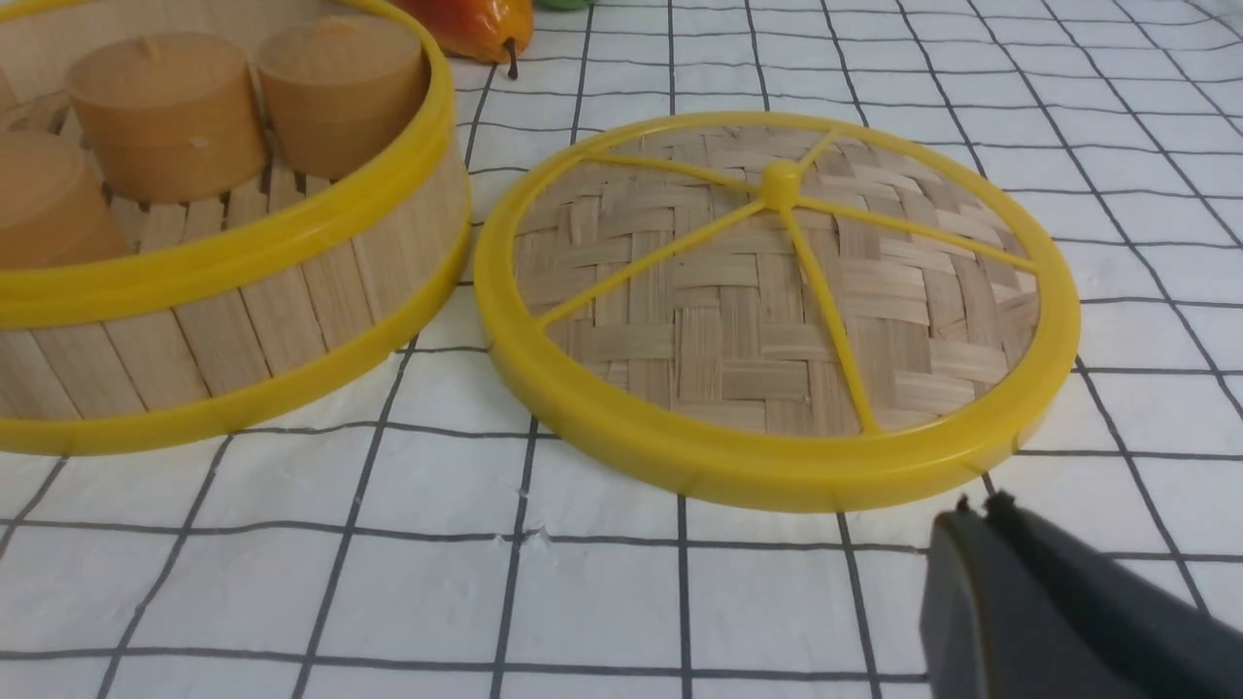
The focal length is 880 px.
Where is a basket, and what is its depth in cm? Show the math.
Position in the image: (779, 302)
Opposite edges: (476, 286), (1077, 336)
Span in pixels = sqrt((1077 - 476)**2 + (336 - 286)**2) = 603 px
Physical span ~ 21.0 cm
Depth = focal length * physical span / span in pixels = 880 * 21.0 / 603 = 30.6 cm
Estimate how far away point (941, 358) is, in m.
0.289
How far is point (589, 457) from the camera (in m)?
0.284
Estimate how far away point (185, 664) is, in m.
0.230
